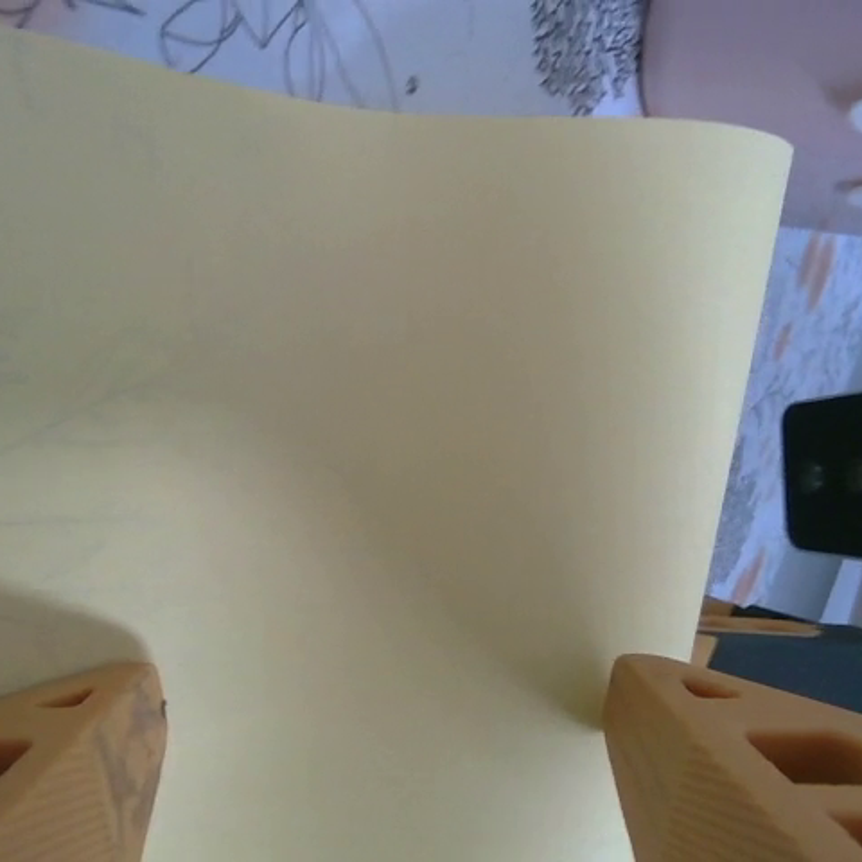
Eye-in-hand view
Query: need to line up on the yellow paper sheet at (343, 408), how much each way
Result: Left: 0.6 centimeters, up: 3.2 centimeters.
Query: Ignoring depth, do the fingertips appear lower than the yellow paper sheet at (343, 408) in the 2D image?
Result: Yes.
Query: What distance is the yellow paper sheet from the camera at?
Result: 9.8 centimeters.
